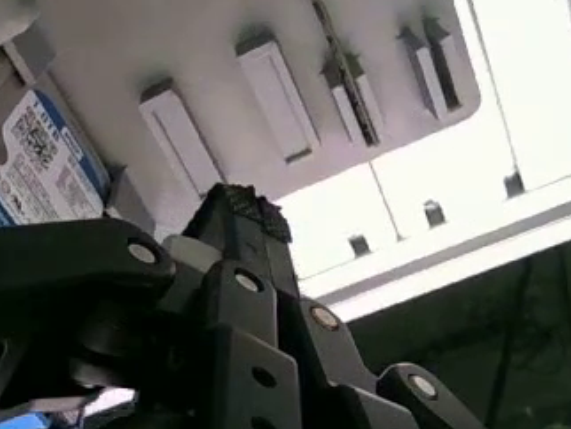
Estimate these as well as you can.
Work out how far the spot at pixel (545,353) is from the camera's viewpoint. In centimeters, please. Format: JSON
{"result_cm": 145.6}
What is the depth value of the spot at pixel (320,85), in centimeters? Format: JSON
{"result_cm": 32.0}
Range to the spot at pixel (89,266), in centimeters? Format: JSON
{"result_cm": 9.9}
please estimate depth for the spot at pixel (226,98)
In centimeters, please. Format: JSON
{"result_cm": 31.9}
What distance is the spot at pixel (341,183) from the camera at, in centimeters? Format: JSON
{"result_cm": 35.5}
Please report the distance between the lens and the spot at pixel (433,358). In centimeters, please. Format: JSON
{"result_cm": 143.7}
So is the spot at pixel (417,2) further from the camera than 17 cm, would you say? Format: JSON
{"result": true}
